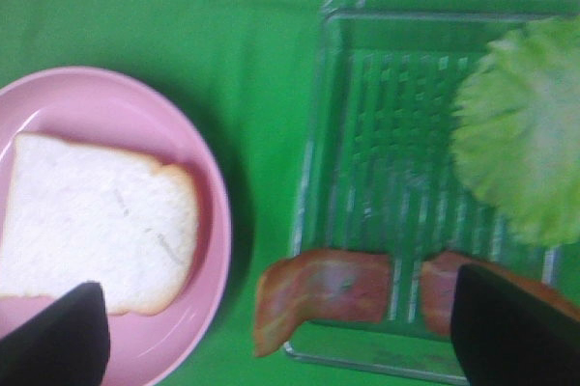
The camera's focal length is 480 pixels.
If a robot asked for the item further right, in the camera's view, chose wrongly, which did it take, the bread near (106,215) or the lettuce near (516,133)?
the bread
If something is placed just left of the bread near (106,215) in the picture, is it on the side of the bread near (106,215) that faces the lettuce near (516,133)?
no
